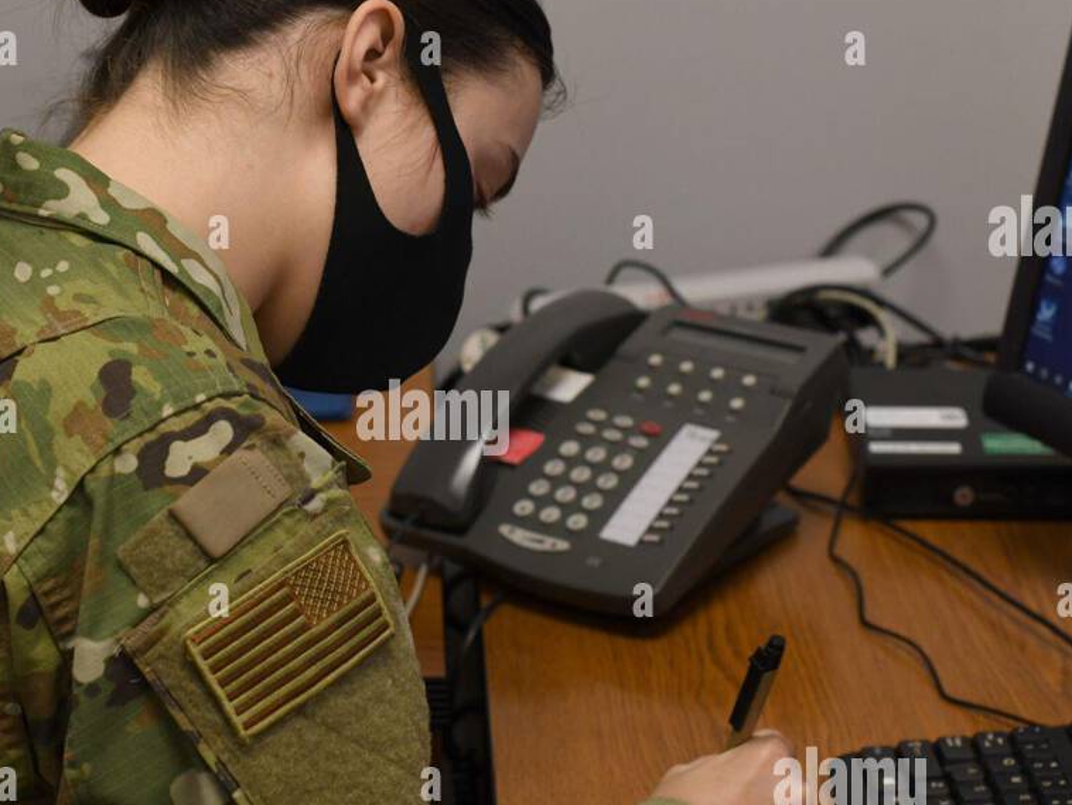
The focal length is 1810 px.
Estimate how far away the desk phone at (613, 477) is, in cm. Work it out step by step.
Edges: (464, 374), (775, 506)
Actual span across the line of sight ~ 25.3 cm
Apparent span = sqrt((775 - 464)**2 + (506 - 374)**2) = 338 px
Depth = focal length * actual span / apparent span = 1810 * 25.3 / 338 = 135.5 cm
